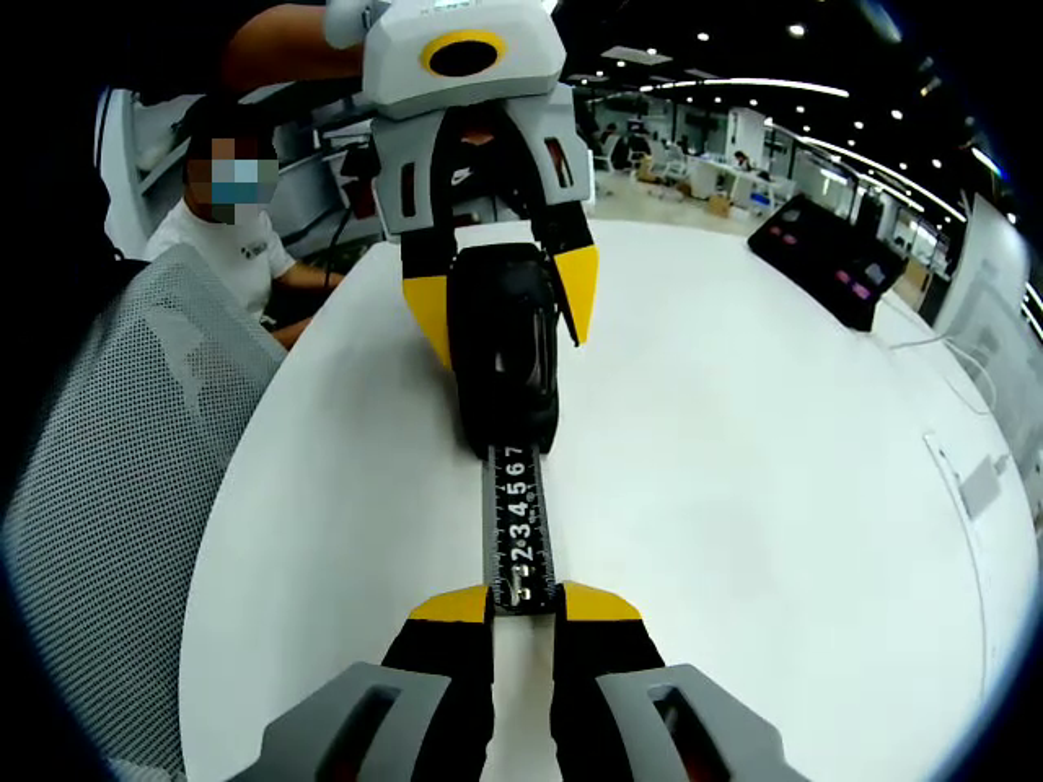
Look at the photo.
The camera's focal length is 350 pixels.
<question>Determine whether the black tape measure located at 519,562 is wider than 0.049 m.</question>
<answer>no</answer>
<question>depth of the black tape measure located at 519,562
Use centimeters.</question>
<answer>Estimated at 12.3 cm.</answer>
